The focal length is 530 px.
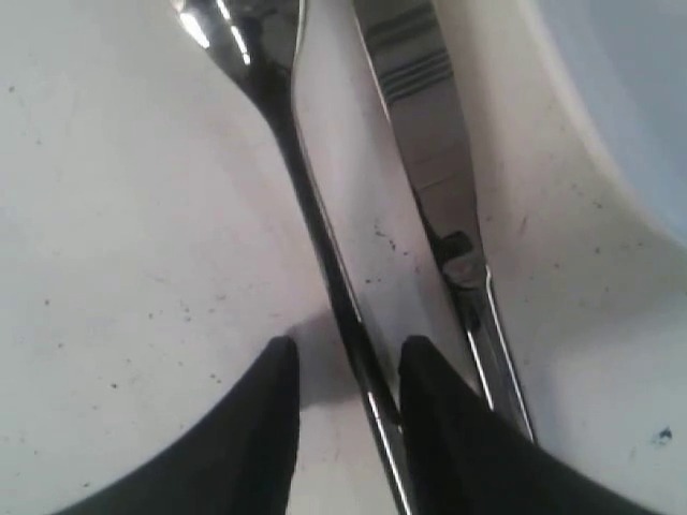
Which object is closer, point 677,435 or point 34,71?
point 34,71

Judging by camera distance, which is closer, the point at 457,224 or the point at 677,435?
the point at 457,224

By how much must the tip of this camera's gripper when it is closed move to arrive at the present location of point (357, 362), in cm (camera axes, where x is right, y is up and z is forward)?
(0.2, 0.2, 0.2)

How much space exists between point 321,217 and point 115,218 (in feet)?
0.140

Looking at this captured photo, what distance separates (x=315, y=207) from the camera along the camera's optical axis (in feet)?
0.370

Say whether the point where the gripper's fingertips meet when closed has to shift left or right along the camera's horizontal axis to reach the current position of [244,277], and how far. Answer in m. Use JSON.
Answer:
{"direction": "left", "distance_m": 0.023}

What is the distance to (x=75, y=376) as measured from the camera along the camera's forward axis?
0.381ft

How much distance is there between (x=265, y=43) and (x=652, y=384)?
0.409ft

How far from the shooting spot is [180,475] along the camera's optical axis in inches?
2.63

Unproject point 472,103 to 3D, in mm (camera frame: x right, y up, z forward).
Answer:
(28, 28, 113)

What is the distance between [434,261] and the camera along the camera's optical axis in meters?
0.120

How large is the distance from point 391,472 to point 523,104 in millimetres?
91

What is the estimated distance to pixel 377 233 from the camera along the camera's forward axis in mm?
116

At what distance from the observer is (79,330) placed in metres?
0.114

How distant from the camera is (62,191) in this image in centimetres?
10.9

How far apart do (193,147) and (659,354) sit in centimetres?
12.3

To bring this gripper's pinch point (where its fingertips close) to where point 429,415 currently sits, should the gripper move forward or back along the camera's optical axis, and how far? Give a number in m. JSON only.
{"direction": "back", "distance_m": 0.033}

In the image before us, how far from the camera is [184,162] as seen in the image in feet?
0.355

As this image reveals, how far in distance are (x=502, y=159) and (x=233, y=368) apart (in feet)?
0.249

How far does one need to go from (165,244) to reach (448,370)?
0.063 m

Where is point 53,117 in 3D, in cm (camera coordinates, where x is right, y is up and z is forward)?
(-5.7, 2.3, 10.6)

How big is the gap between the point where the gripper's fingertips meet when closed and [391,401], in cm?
1.4

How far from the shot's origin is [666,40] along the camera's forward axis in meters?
0.110

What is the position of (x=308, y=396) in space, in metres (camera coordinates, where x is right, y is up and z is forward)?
(-0.008, -0.038, 0.123)
